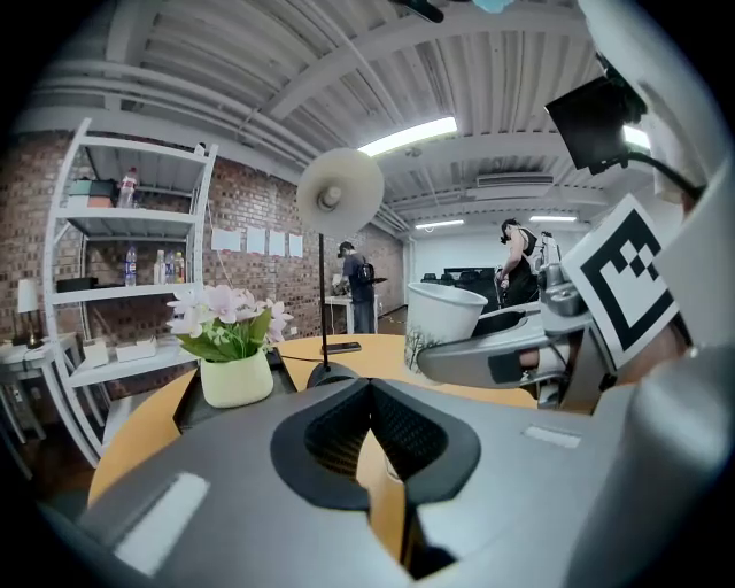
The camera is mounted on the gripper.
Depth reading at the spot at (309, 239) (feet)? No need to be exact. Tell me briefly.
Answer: Close to 8 feet.
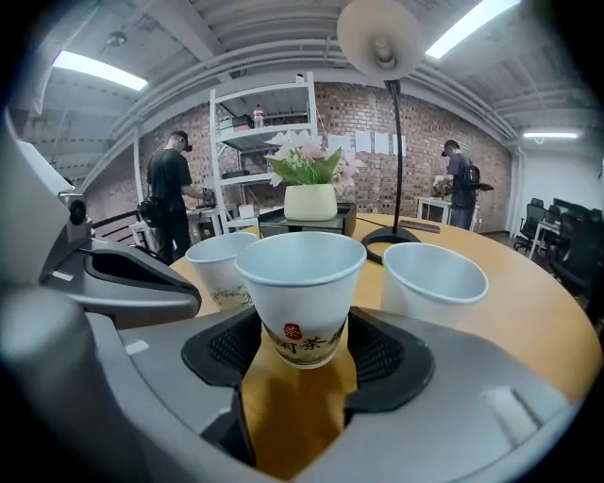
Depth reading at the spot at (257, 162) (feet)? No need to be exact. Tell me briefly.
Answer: Close to 5 feet.
